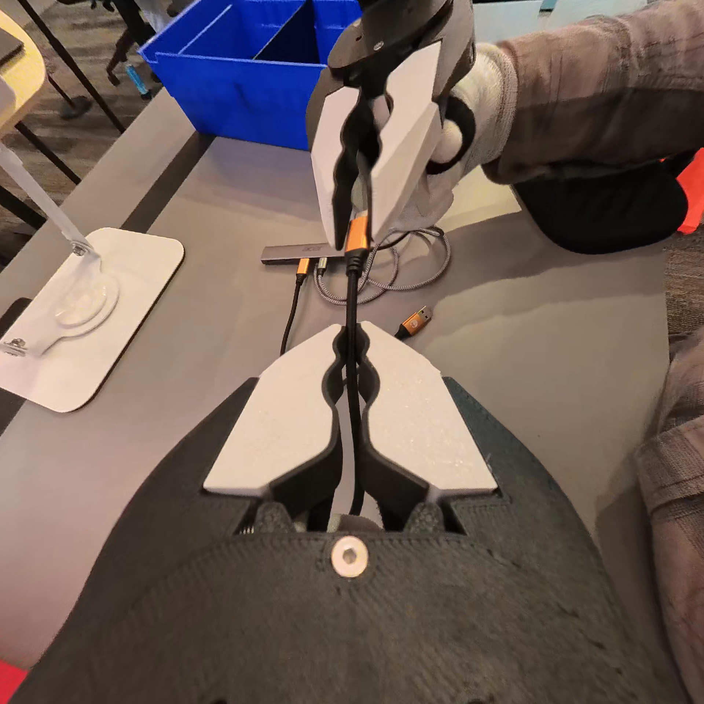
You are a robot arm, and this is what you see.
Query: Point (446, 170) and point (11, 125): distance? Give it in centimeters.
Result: approx. 34.6 cm
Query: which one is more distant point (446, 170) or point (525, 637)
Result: point (446, 170)
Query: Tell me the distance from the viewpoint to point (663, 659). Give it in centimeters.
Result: approx. 17.2 cm
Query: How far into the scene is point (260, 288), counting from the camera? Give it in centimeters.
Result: approx. 32.6 cm
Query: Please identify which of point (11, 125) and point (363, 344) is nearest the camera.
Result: point (363, 344)
